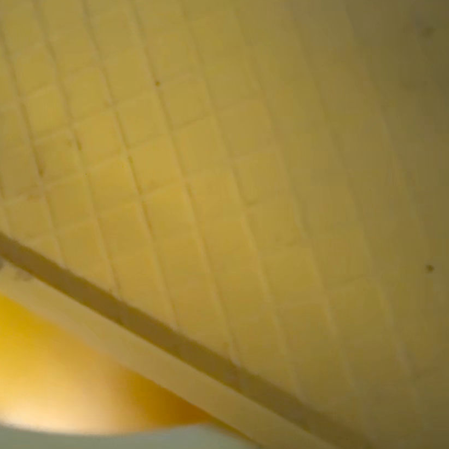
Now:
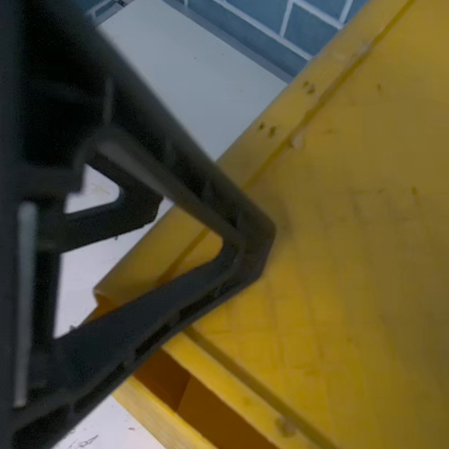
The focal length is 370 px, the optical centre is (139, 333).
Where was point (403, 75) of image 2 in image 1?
out of view
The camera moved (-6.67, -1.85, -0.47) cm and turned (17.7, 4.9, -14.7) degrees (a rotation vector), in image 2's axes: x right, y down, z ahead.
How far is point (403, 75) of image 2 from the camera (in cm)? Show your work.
Same point in image 1: out of view, so can't triangulate
Depth ≈ 12.6 cm
